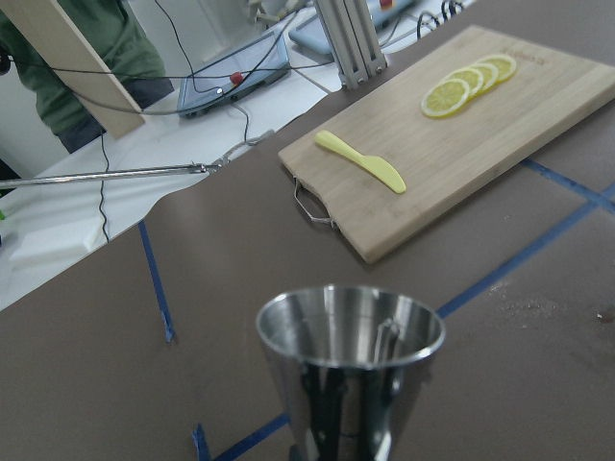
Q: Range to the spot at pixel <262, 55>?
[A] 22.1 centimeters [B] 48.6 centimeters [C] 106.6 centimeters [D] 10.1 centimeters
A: C
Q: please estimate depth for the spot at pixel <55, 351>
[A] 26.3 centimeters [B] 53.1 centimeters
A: B
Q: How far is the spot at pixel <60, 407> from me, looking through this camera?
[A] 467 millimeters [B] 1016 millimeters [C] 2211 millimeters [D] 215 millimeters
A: A
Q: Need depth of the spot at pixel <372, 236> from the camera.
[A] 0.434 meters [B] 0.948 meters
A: A
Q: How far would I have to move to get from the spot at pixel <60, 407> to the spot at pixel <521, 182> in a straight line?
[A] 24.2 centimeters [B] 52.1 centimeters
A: B
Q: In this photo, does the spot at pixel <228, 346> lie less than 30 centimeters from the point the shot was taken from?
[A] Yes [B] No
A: B
